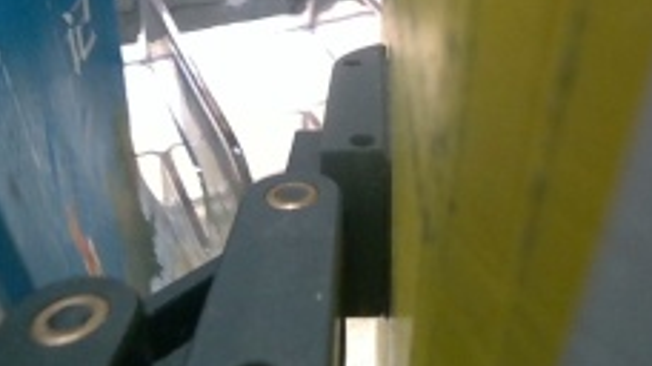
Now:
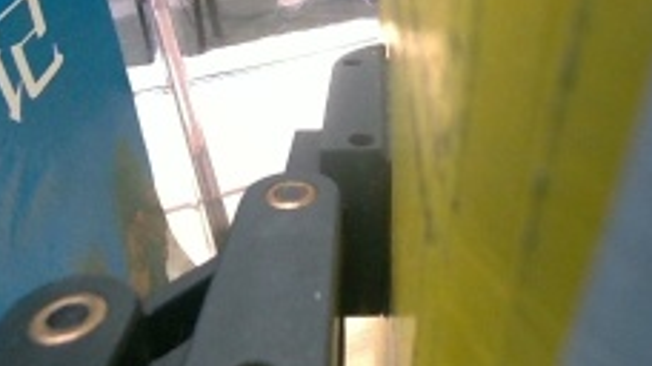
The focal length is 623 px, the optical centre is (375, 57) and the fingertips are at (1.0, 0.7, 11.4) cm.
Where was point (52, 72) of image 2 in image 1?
[90, 46]
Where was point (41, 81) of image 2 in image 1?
[86, 50]
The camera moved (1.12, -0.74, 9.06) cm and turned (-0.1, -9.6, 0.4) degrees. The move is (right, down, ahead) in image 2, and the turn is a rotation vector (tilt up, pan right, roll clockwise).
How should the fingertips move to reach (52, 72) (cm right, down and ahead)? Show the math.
Same point in image 1: (90, 46)
Lens distortion: small
With the camera's turn undone = (90, 46) rotated by (0.1, 9.6, -0.4) degrees = (208, 47)
Parallax in x = 208 − 52 = 156 px
Pixels from centre = 208 − 375 = -167 px
Depth = (focal length × move right − pixels from centre × move ahead) / parallax = (623 × 1.12 − (-167) × 9.06) / 156 = (697.76 − (-1513.02)) / 156 = 2210.78 / 156 = 14.2 cm
Right of the camera = (x − centre x) × depth / focal length = (52 − 375) × 14.2 / 623 = -7.4 cm
Down from the camera = (y − centre y) × depth / focal length = (72 − 57) × 14.2 / 623 = 0.3 cm
From the fingertips = (right, down, depth) − fingertips = (-7.4, 0.3, 14.2) − (1.0, 0.7, 11.4) = (-8.4, -0.4, 2.8) cm
Between the fingers? no
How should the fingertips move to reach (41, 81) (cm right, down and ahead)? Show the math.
Same point in image 1: (86, 50)
Lens distortion: small
With the camera's turn undone = (86, 50) rotated by (0.1, 9.6, -0.4) degrees = (205, 51)
Parallax in x = 205 − 41 = 164 px
Pixels from centre = 205 − 375 = -170 px
Depth = (focal length × move right − pixels from centre × move ahead) / parallax = (623 × 1.12 − (-170) × 9.06) / 164 = (697.76 − (-1540.2)) / 164 = 2237.96 / 164 = 13.6 cm
Right of the camera = (x − centre x) × depth / focal length = (41 − 375) × 13.6 / 623 = -7.3 cm
Down from the camera = (y − centre y) × depth / focal length = (81 − 57) × 13.6 / 623 = 0.5 cm
From the fingertips = (right, down, depth) − fingertips = (-7.3, 0.5, 13.6) − (1.0, 0.7, 11.4) = (-8.3, -0.2, 2.2) cm
Between the fingers? no
